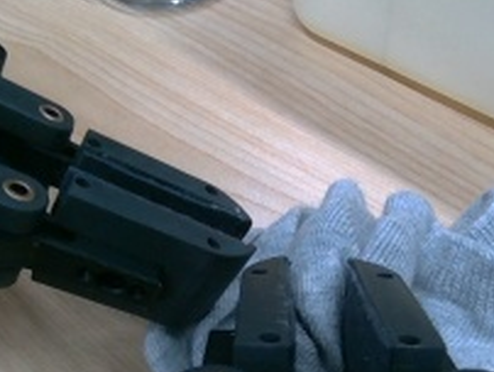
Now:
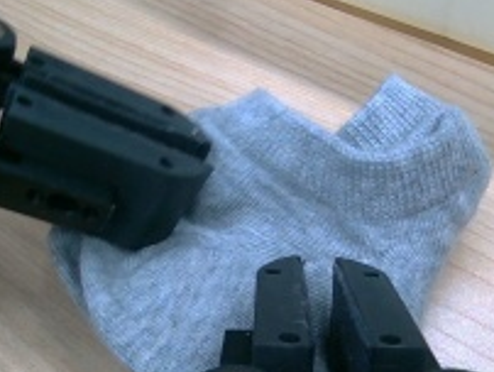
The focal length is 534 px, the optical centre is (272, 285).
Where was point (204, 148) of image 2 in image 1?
moved
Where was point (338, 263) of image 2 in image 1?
moved
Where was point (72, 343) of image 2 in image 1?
out of view
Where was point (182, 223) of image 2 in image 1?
hidden
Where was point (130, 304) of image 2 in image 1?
out of view
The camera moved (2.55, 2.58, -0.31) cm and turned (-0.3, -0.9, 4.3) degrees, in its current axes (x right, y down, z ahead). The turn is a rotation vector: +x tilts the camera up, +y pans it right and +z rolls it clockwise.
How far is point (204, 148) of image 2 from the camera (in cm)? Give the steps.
In image 1: it moved, so can't triangulate
Depth by eye ~ 10.3 cm
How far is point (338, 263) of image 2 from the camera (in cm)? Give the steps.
In image 1: it moved, so can't triangulate
Depth by eye ~ 9.2 cm
